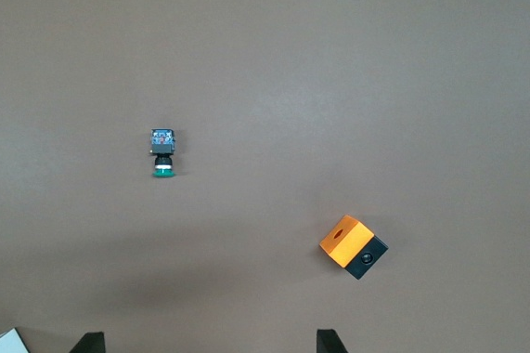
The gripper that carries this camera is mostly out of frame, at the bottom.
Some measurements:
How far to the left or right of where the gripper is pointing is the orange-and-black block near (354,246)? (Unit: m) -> Probably 0.200 m to the right.
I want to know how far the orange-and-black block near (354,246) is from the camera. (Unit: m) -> The camera is 0.559 m from the orange-and-black block near (354,246).
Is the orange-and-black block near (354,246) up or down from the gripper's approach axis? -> In the gripper's own frame, pointing straight at the orange-and-black block near (354,246) requires the gripper to move down.
